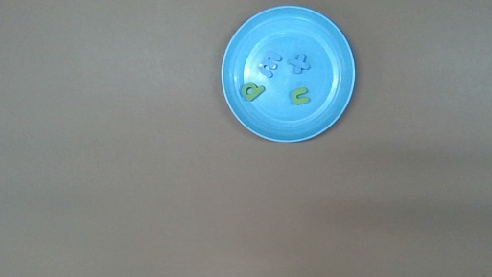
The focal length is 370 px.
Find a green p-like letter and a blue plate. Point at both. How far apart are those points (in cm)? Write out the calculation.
Green p-like letter: pixel (249, 91), depth ~ 58.1 cm
Blue plate: pixel (288, 67), depth ~ 57.3 cm
Gap in the image plane ~ 6.9 cm
Depth gap = 58.1 - 57.3 = 0.8 cm
Straight-line distance = sqrt(gap in the image plane**2 + depth gap**2) = sqrt(6.9**2 + 0.8**2) = 6.9 cm
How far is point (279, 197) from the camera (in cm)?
61.7
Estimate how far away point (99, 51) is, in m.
0.593
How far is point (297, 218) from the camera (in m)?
0.621
